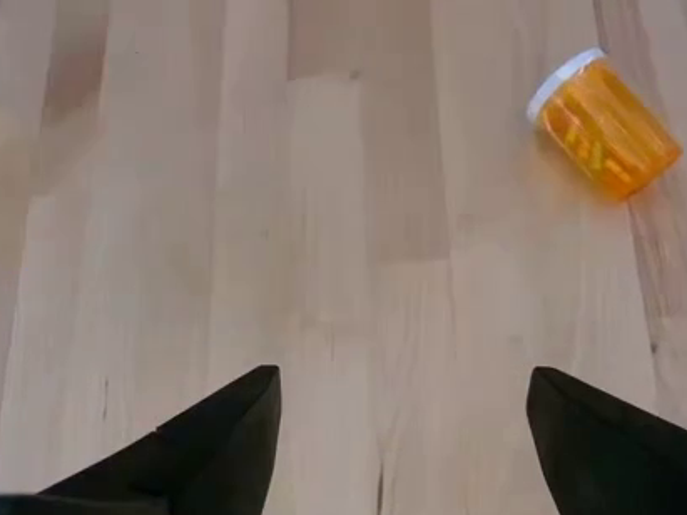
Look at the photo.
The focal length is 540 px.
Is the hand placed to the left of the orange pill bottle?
yes
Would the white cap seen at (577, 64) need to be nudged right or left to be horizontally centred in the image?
left
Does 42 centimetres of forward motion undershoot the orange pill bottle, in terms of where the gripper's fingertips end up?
no
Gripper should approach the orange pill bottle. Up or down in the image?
up
